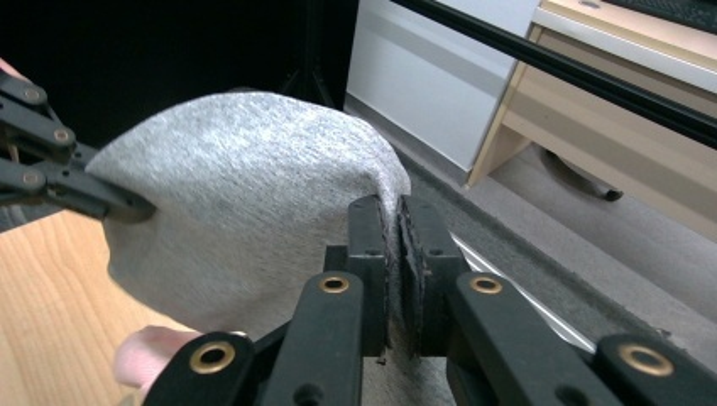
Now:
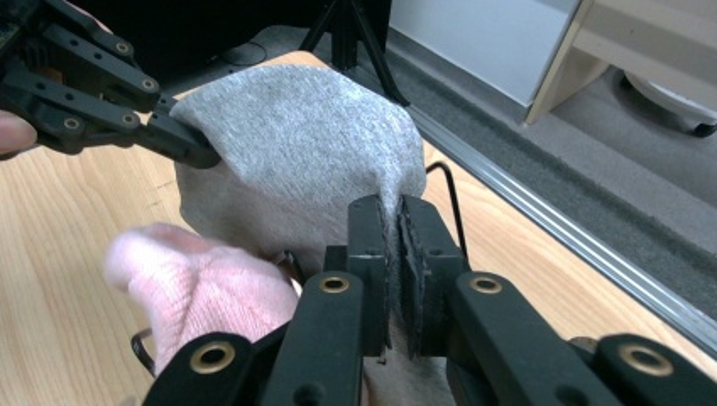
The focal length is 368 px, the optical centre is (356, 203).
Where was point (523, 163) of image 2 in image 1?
[464, 222]
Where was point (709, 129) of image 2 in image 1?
[616, 194]
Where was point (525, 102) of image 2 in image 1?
[465, 167]
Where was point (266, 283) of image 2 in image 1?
hidden
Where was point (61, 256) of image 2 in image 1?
[38, 335]
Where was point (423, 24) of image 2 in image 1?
[377, 93]
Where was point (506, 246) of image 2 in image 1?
hidden
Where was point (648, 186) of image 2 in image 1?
[570, 245]
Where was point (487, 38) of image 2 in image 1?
[432, 110]
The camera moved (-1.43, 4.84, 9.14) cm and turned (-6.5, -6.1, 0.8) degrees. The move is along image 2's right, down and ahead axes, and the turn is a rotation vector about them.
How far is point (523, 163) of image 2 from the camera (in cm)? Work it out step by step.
In image 1: (464, 222)
Lens distortion: small
Without the rotation = (464, 222) rotated by (6.5, 6.1, -0.8) degrees = (508, 178)
Parallax in x = 508 - 523 = -15 px
Pixels from centre = 508 - 356 = 152 px
Depth = (focal length × move right - pixels from centre × move ahead) / parallax = (368 × (-1.43) - 152 × 9.14) / (-15) = (-526.24 - 1389.28) / (-15) = -1915.52 / (-15) = 127.7 cm
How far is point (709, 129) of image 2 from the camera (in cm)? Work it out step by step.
In image 1: (616, 194)
Lens distortion: small
Without the rotation = (616, 194) rotated by (6.5, 6.1, -0.8) degrees = (683, 145)
Parallax in x = 683 - 709 = -26 px
Pixels from centre = 683 - 356 = 327 px
Depth = (focal length × move right - pixels from centre × move ahead) / parallax = (368 × (-1.43) - 327 × 9.14) / (-26) = (-526.24 - 2988.78) / (-26) = -3515.02 / (-26) = 135.2 cm
